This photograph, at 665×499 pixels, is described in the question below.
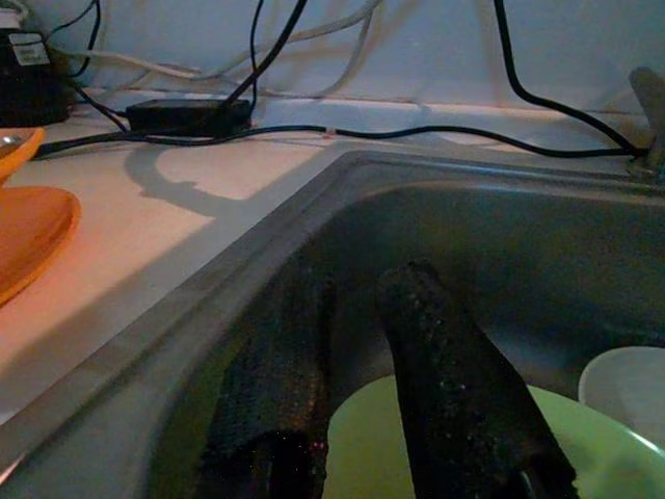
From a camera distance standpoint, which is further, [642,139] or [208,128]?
[208,128]

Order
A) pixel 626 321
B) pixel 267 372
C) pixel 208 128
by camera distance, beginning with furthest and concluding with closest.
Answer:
pixel 208 128, pixel 626 321, pixel 267 372

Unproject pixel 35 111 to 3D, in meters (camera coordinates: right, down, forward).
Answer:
(-0.352, -0.159, 0.495)

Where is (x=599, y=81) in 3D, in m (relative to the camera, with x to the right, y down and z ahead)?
(0.218, -0.134, 0.339)

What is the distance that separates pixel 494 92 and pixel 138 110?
36.6cm

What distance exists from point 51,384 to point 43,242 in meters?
0.093

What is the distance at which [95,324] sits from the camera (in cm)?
18.2

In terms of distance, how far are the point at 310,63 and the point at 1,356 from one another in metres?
0.357

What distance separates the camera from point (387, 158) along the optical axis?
36.7 centimetres

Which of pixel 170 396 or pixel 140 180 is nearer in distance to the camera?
pixel 170 396

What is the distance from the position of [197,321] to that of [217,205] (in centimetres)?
13.3

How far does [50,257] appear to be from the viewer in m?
0.204

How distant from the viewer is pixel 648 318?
325 millimetres

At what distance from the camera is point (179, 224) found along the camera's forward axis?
270 millimetres

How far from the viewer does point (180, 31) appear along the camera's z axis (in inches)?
17.90

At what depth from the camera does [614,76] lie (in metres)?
0.335

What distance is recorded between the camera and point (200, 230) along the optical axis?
26.2cm

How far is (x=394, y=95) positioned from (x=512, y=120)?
113 millimetres

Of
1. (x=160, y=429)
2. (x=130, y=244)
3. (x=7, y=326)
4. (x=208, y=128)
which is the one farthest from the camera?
(x=208, y=128)

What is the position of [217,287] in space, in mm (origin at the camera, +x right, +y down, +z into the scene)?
(-56, 21, 204)

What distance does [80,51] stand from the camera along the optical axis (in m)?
0.518

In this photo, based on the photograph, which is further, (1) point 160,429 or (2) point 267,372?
(1) point 160,429
